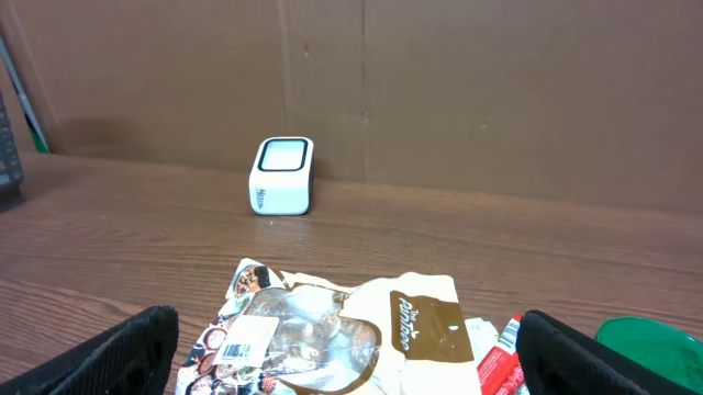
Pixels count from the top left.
Query: How distant is pixel [126, 189] from pixel [183, 82]? [cm] Number only.
Result: 22.9
Query: How far do you reckon pixel [17, 166] is from pixel [640, 45]? [cm] Number only.
Result: 94.6
Query: pixel [183, 82] further from lens than pixel [356, 236]
(yes/no)
Result: yes
Query: pixel [640, 45] vs pixel [258, 106], which is further away
Result: pixel [258, 106]
